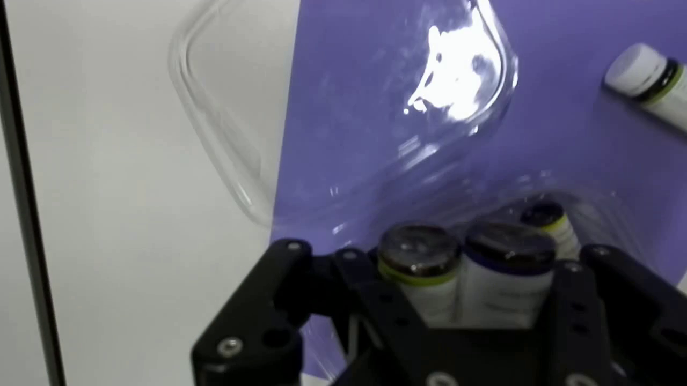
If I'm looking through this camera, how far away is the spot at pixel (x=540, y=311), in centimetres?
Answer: 9.8
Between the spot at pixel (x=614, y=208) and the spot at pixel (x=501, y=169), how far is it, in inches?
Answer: 2.7
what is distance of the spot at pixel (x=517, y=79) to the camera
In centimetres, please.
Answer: 21.8
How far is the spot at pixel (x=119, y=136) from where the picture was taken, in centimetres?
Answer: 27.1
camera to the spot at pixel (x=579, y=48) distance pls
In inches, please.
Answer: 8.3
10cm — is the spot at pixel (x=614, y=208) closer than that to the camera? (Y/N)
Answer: N.
